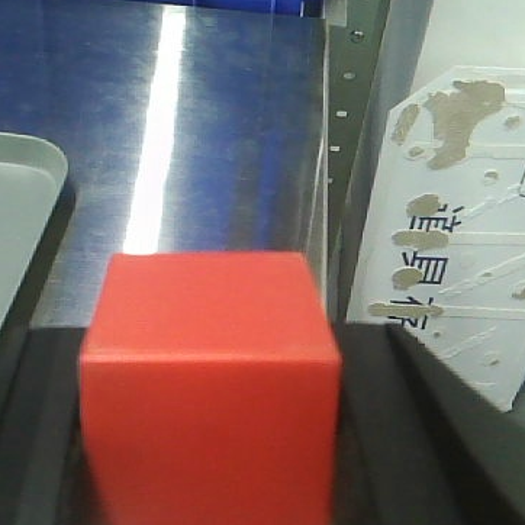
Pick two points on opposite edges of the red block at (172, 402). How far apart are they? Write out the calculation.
Physical size: about 3.1 cm
Endpoints: (81, 402), (337, 402)
Size in pixels = 337 - 81 = 256 px
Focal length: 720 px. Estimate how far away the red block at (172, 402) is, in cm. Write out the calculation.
Depth = focal length * physical size / size in pixels = 720 * 3.1 / 256 = 8.7 cm
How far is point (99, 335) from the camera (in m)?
0.090
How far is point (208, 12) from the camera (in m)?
0.574
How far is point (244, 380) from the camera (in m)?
0.087
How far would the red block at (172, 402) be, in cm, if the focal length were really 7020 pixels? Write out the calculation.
Depth = focal length * physical size / size in pixels = 7020 * 3.1 / 256 = 85.0 cm
